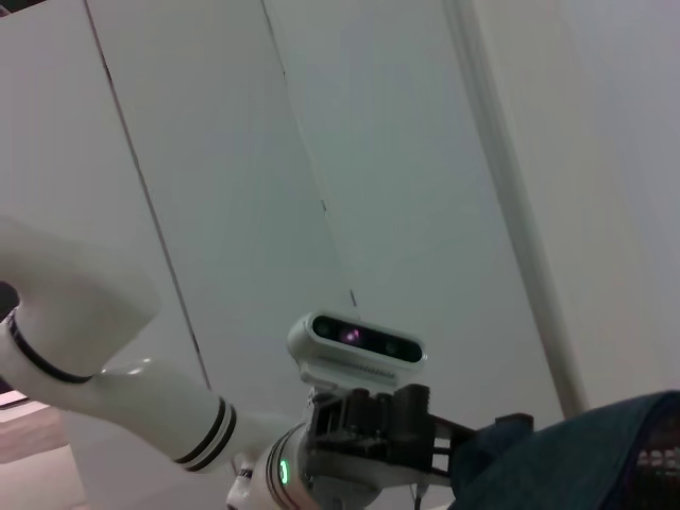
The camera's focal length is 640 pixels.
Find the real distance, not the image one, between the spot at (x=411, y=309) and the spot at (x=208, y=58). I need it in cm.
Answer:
65 cm
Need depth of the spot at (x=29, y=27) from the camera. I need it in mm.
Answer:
1236 mm
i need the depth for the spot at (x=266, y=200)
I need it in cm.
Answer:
133 cm
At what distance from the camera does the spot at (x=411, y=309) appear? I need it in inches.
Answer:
53 in
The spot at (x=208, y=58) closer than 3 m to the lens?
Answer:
yes
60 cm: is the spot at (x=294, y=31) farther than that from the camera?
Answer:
yes
